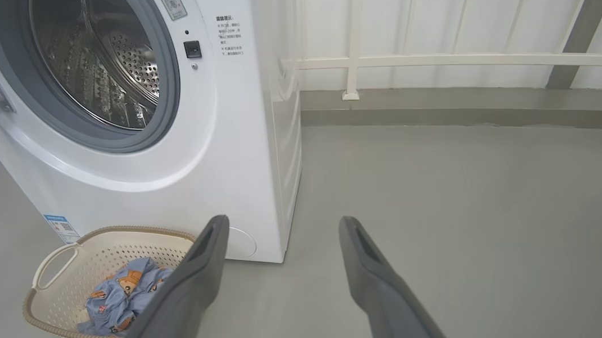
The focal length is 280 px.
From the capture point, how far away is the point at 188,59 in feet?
1.246

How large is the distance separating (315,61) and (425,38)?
1.338 ft

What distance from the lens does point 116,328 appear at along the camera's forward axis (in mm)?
425

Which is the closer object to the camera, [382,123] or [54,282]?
[54,282]

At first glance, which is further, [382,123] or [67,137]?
[382,123]

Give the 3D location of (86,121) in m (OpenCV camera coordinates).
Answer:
(-0.407, -0.091, 0.500)

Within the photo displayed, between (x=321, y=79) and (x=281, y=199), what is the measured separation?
81.6 centimetres

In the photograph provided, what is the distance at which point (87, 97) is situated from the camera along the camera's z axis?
1.759 feet

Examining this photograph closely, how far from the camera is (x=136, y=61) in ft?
2.052

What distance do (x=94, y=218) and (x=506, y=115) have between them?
4.298 ft

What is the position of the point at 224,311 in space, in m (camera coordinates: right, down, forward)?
(-0.149, 0.276, 0.527)

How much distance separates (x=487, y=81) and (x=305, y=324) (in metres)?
1.223

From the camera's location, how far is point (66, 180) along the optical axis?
51.3 centimetres

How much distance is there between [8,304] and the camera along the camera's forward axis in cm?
53.5

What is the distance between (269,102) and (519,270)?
58.7 centimetres

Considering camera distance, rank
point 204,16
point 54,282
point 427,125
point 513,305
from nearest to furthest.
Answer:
point 204,16
point 54,282
point 513,305
point 427,125

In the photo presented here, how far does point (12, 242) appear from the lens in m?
0.686

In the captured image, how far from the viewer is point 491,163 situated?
0.886m

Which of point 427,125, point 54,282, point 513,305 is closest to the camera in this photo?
point 54,282

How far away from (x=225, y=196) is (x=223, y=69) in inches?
8.81

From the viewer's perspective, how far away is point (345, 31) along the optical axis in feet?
3.545

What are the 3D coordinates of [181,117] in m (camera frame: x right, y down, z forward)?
(-0.189, -0.081, 0.432)

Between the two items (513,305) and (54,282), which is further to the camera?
(513,305)
